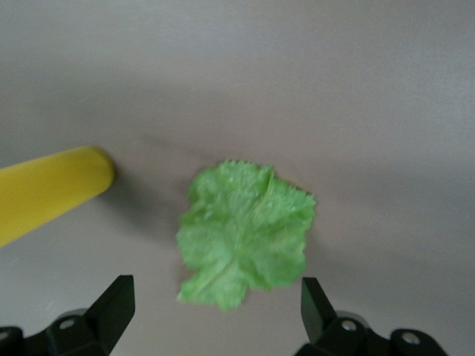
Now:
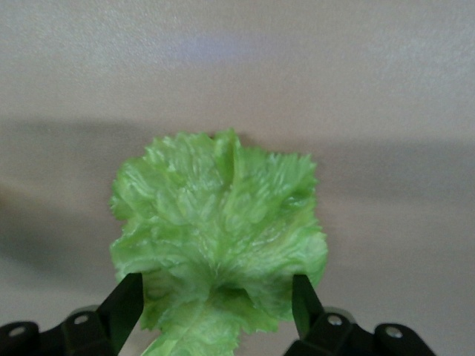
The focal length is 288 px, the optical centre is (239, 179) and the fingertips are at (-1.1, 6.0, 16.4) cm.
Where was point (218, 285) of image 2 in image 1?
[238, 255]
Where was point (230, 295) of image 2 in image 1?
[244, 263]
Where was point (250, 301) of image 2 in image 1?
[256, 270]
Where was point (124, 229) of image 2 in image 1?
[191, 207]
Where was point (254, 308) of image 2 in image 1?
[258, 275]
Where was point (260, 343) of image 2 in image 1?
[258, 298]
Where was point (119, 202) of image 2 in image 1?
[194, 191]
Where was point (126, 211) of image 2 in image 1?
[196, 197]
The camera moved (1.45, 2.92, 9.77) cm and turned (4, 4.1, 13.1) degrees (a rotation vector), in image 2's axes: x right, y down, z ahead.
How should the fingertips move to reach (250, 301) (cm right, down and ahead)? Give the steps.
Same point in image 1: (256, 270)
Lens distortion: small, but the parallax is too slight for a reliable depth
Depth by eye ~ 14.4 cm
Right of the camera = (x - centre x) * depth / focal length = (250 - 239) * 14.4 / 288 = 0.6 cm
Down from the camera = (y - centre y) * depth / focal length = (301 - 179) * 14.4 / 288 = 6.1 cm
From the fingertips = (right, down, depth) - fingertips = (0.6, 6.1, 14.4) - (-1.1, 6.0, 16.4) = (1.7, 0.1, -2.0) cm
Between the fingers? yes
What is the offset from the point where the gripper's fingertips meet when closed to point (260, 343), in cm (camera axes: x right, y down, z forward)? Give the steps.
Same point in image 1: (258, 298)
Lens distortion: small
Corrected for the turn = (258, 298) rotated by (-4, -4.1, -13.1) degrees = (267, 316)
Shift in y = 316 - 343 = -27 px
Pixels from centre = 316 - 179 = 137 px
Depth = (focal length * move down - pixels from centre * move ahead) / shift = (288 * 2.92 - 137 * 9.77) / (-27) = (840.96 - 1338.49) / (-27) = -497.53 / (-27) = 18.4 cm
Right of the camera ~ 1.3 cm
Down from the camera ~ 10.6 cm
From the fingertips = (right, down, depth) - fingertips = (1.3, 10.6, 18.4) - (-1.1, 6.0, 16.4) = (2.4, 4.6, 2.0) cm
Between the fingers? no
